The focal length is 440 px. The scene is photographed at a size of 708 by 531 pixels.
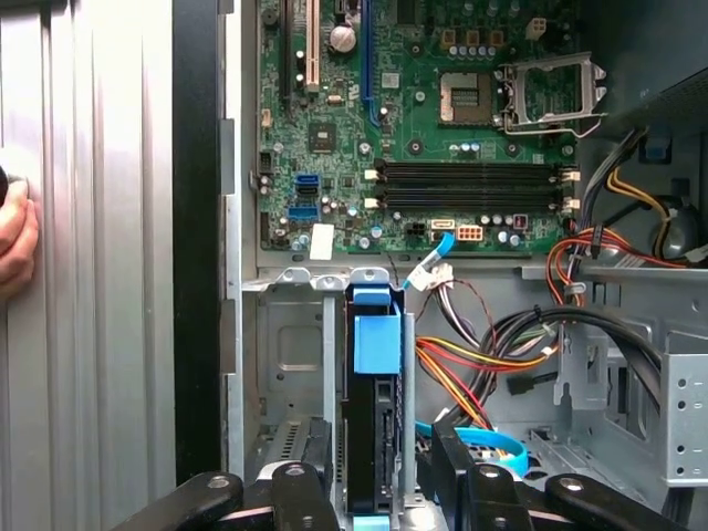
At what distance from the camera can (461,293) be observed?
34.9cm

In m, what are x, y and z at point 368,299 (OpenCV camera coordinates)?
(0.007, 0.012, 0.193)

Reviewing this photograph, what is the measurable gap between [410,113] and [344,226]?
10.0cm

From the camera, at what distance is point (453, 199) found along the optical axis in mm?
331

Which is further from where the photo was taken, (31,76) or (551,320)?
(31,76)

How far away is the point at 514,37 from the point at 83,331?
0.412 metres

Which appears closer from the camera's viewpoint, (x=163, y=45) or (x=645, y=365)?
(x=645, y=365)

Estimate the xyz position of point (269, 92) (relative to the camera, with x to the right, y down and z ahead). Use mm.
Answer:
(-64, -136, 330)

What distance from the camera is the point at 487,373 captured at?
295mm

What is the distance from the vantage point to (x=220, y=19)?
178mm

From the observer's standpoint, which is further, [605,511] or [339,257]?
[339,257]

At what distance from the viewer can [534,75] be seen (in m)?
0.332

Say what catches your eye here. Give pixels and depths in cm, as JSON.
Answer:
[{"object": "disk", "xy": [375, 437], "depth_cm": 20.3}, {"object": "motherboard", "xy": [443, 145], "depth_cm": 33.4}, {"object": "drive cage", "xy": [282, 354], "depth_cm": 35.1}]

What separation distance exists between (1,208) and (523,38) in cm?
41.2

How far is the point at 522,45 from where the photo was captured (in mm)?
332

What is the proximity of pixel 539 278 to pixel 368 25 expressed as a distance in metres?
0.233

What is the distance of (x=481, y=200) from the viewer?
1.090 ft

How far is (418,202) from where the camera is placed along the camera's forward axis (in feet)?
1.082
